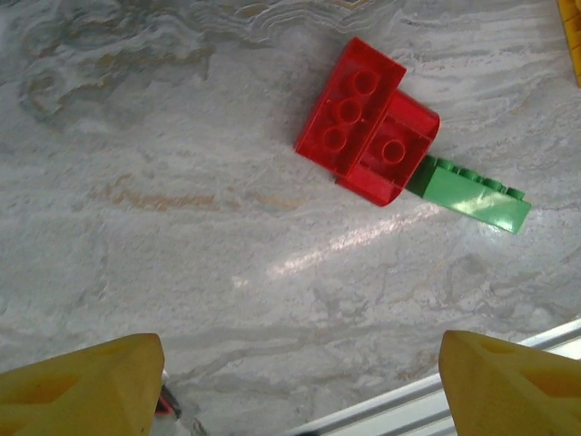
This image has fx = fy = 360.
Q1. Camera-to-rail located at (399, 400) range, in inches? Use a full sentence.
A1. The rail located at (399, 400) has a depth from the camera of 11 in.

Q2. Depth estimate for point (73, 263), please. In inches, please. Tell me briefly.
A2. Along the camera's viewing axis, point (73, 263) is 9 in out.

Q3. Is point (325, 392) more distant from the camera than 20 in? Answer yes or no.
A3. No

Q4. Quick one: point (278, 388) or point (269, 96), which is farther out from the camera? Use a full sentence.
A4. Measured from the camera, the farther of point (269, 96) and point (278, 388) is point (278, 388).

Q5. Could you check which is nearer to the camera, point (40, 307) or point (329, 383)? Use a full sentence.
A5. Checking point (40, 307) against point (329, 383), the one with less depth is point (40, 307).

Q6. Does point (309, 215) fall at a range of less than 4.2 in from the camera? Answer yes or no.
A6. No

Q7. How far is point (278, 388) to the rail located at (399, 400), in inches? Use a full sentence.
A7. In the real scene, point (278, 388) and the rail located at (399, 400) are separated by 4 in, point to point.

